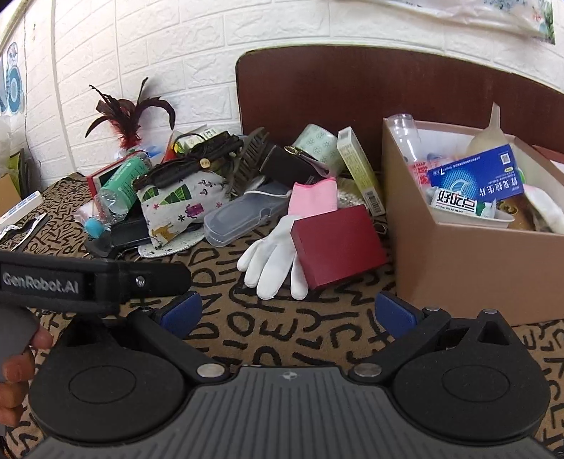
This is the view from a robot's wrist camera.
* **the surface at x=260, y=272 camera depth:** 27.9 centimeters
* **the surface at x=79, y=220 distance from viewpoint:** 43.8 centimeters
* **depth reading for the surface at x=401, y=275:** 23.7 centimeters
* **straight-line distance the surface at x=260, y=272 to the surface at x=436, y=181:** 21.5 centimeters
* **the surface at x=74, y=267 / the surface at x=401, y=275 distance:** 25.2 centimeters
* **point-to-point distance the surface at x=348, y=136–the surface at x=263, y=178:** 13.9 centimeters
